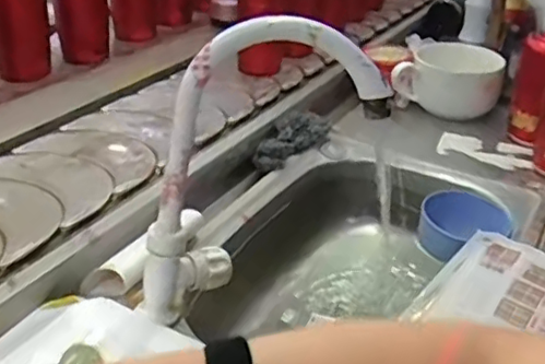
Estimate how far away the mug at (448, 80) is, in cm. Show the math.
Opposite edges: (390, 80), (504, 80)
Physical size: about 18.9 cm
Apparent size = 504 - 390 = 114 px
Focal length: about 660 px
Depth = focal length * physical size / apparent size = 660 * 18.9 / 114 = 109.4 cm
